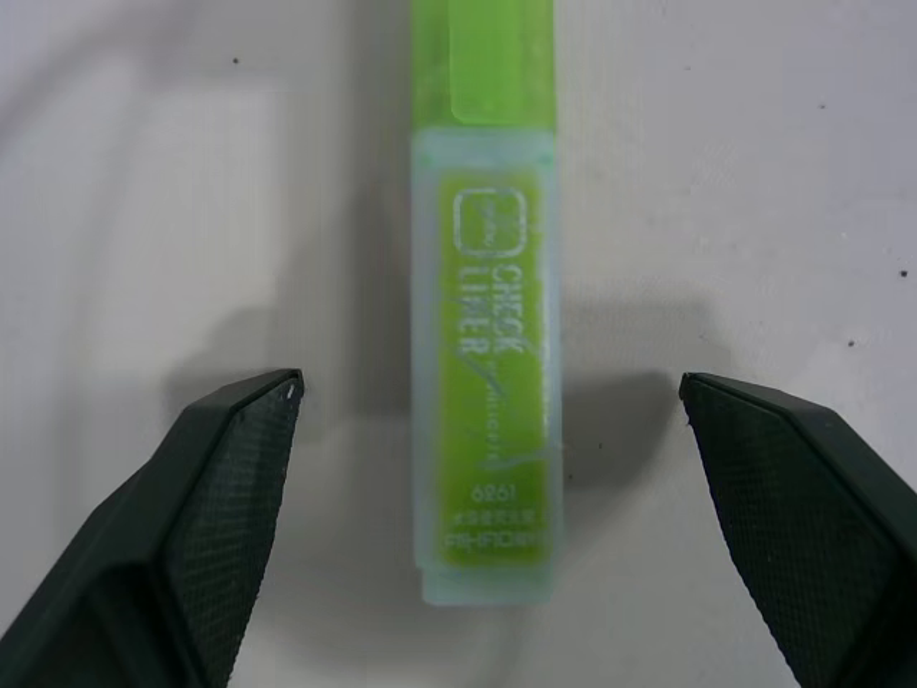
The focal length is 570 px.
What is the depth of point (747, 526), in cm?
8.1
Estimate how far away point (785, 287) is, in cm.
10.5
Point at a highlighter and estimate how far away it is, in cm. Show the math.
Location: (482, 359)
Edge pixels: (412, 303), (558, 301)
Apparent size = √((558 − 412)² + (303 − 301)²) = 146 px
Physical size ≈ 2.1 cm
Depth = focal length × physical size / apparent size = 570 × 2.1 / 146 = 8.2 cm
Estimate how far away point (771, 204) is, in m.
0.105
